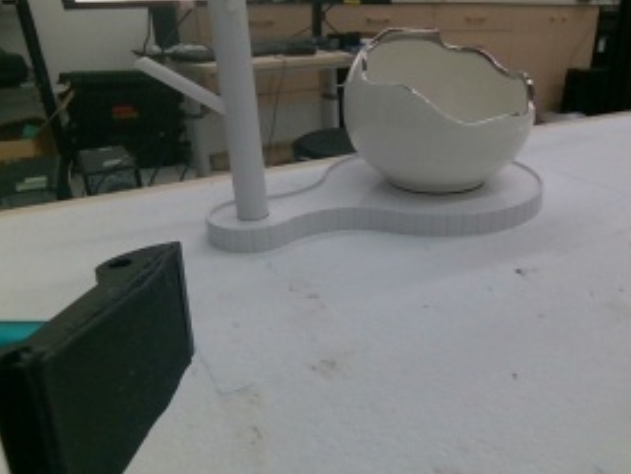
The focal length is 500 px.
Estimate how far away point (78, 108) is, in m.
2.233
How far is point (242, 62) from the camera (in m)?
0.272
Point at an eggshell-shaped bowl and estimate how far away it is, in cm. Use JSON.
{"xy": [468, 110], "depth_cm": 39.0}
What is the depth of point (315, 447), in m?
0.165
